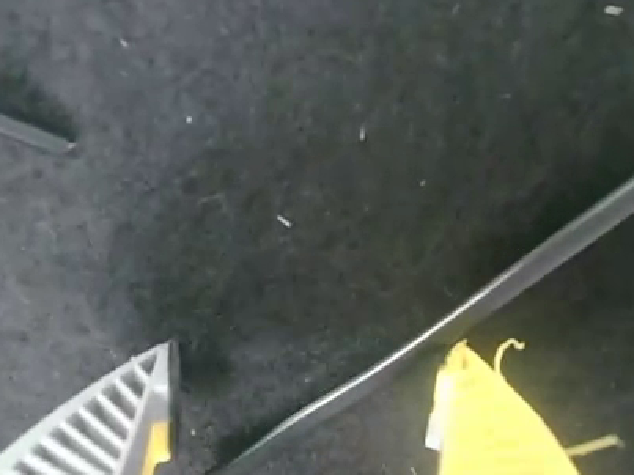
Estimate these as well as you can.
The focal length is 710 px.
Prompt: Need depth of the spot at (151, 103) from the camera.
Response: The distance from the camera to the spot at (151, 103) is 4.1 inches.

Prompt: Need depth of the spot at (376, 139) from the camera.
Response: The distance from the camera to the spot at (376, 139) is 4.3 inches.

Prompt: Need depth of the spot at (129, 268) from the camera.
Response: The distance from the camera to the spot at (129, 268) is 4.4 inches.

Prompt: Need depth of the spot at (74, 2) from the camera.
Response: The distance from the camera to the spot at (74, 2) is 3.8 inches.

